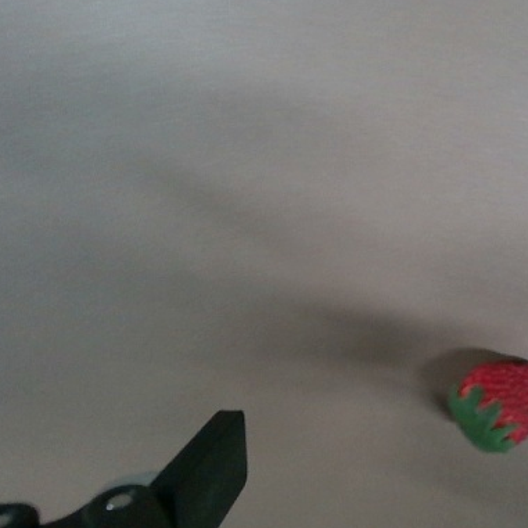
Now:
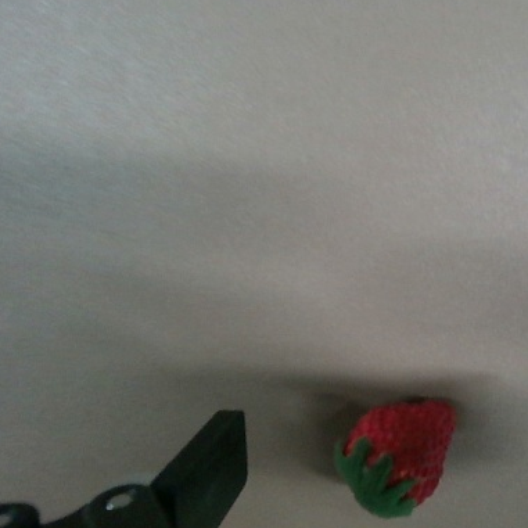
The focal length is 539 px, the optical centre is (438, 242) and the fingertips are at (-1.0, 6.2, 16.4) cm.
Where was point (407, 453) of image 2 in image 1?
[512, 403]
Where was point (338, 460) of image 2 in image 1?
[453, 400]
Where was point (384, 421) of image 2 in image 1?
[493, 375]
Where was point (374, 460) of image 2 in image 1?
[485, 404]
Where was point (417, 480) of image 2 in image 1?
[517, 425]
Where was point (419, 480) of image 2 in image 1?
[518, 425]
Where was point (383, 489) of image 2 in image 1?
[491, 429]
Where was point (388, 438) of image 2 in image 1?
[497, 388]
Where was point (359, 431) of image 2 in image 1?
[473, 380]
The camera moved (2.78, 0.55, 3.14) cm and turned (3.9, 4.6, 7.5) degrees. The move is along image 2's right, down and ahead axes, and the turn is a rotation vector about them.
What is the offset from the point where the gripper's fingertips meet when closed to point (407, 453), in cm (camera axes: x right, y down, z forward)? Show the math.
Match in image 1: (512, 403)
Lens distortion: small
Without the rotation = (512, 403) rotated by (-3.9, -4.6, -7.5) degrees = (493, 434)
Shift in x = 493 - 407 = 86 px
Pixels from centre = 493 - 438 = 55 px
Depth = (focal length × move right - pixels from centre × move ahead) / shift = (539 × 2.78 - 55 × 3.14) / 86 = (1498.42 - 172.7) / 86 = 1325.72 / 86 = 15.4 cm
Right of the camera = (x - centre x) × depth / focal length = (407 - 438) × 15.4 / 539 = -0.9 cm
Down from the camera = (y - centre y) × depth / focal length = (453 - 242) × 15.4 / 539 = 6.0 cm
Offset = (right, down, depth) - fingertips = (-0.9, 6.0, 15.4) - (-1.0, 6.2, 16.4) = (0.1, -0.2, -1.0) cm
Between the fingers? yes
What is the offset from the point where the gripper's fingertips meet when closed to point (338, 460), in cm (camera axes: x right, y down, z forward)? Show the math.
Match in image 1: (453, 400)
Lens distortion: small
Without the rotation = (453, 400) rotated by (-3.9, -4.6, -7.5) degrees = (433, 440)
Shift in x = 433 - 338 = 95 px
Pixels from centre = 433 - 438 = -5 px
Depth = (focal length × move right - pixels from centre × move ahead) / shift = (539 × 2.78 - (-5) × 3.14) / 95 = (1498.42 - (-15.7)) / 95 = 1514.12 / 95 = 15.9 cm
Right of the camera = (x - centre x) × depth / focal length = (338 - 438) × 15.9 / 539 = -2.9 cm
Down from the camera = (y - centre y) × depth / focal length = (460 - 242) × 15.9 / 539 = 6.4 cm
Offset = (right, down, depth) - fingertips = (-2.9, 6.4, 15.9) - (-1.0, 6.2, 16.4) = (-1.9, 0.2, -0.5) cm
Between the fingers? yes
